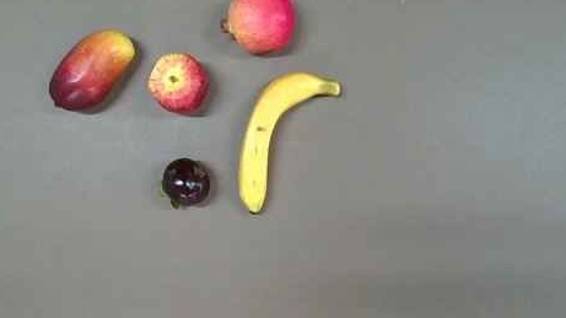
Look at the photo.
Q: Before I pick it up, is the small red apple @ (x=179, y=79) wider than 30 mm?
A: yep
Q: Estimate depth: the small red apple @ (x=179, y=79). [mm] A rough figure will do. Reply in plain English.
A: It's 554 mm away.
